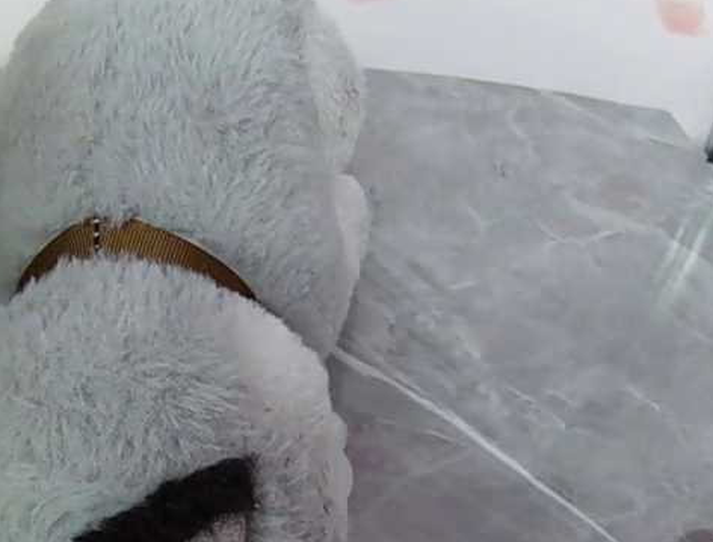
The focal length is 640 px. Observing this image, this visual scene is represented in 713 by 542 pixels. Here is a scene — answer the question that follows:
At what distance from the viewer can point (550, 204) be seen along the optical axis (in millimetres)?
335

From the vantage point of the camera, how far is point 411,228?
30.5 centimetres

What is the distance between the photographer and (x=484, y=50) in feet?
1.415

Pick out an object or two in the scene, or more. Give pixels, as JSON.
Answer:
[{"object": "tan collar", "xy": [129, 245]}, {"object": "shaggy grey plush", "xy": [151, 344]}]

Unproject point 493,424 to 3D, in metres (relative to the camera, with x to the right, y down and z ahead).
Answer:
(0.050, 0.055, 0.224)

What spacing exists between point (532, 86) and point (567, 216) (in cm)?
16.3

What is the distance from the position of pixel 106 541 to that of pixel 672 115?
1.667 ft

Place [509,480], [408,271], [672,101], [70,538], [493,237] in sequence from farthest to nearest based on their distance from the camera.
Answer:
[672,101]
[493,237]
[408,271]
[509,480]
[70,538]

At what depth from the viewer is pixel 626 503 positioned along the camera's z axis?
20.2 cm

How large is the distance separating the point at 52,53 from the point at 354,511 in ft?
0.517

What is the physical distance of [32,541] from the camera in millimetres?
78

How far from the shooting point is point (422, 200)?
0.324 meters

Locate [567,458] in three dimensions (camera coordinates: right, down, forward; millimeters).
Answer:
(78, 66, 216)

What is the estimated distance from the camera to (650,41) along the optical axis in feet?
1.380

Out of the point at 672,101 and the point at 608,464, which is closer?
the point at 608,464

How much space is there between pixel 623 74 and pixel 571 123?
0.261 feet

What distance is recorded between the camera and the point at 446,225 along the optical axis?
309 millimetres
